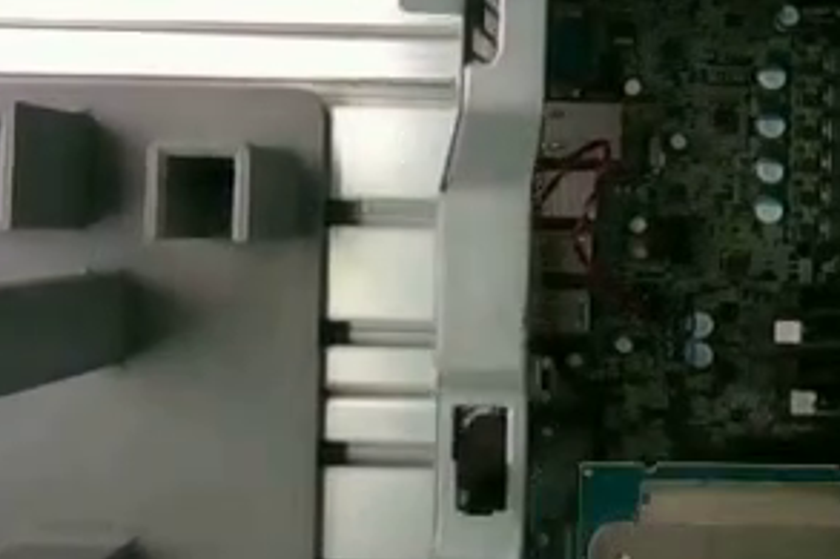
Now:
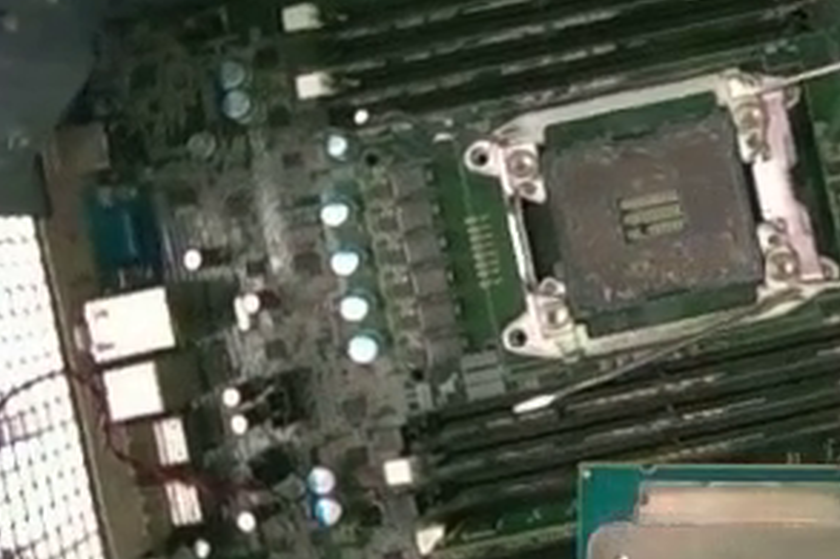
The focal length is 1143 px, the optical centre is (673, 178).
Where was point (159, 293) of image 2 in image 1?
[616, 108]
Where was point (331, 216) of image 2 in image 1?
[769, 80]
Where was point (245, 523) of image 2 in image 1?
[622, 345]
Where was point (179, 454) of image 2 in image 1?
[583, 265]
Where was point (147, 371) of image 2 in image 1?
[589, 178]
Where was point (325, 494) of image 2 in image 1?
[701, 338]
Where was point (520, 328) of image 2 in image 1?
out of view
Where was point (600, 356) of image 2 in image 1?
out of view
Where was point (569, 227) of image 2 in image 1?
out of view
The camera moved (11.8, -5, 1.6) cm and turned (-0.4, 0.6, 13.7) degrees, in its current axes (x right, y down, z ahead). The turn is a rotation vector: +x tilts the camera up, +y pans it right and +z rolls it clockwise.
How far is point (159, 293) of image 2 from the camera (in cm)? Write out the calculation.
Match in image 1: (616, 108)
Lens distortion: small
Without the rotation = (616, 108) rotated by (0.4, -0.6, -13.7) degrees = (588, 117)
Disparity in x = 588 - 159 = 429 px
Pixels from centre = 588 - 673 = -85 px
Depth = (focal length * move right - pixels from centre * move ahead) / disparity = (1143 * 11.8 - (-85) * 1.6) / 429 = (13487.4 - (-136)) / 429 = 13623.4 / 429 = 31.8 cm
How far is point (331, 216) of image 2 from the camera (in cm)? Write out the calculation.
Match in image 1: (769, 80)
Lens distortion: small
Without the rotation = (769, 80) rotated by (0.4, -0.6, -13.7) degrees = (730, 54)
Disparity in x = 730 - 331 = 399 px
Pixels from centre = 730 - 673 = 57 px
Depth = (focal length * move right - pixels from centre * move ahead) / disparity = (1143 * 11.8 - 57 * 1.6) / 399 = (13487.4 - 91.2) / 399 = 13396.2 / 399 = 33.6 cm
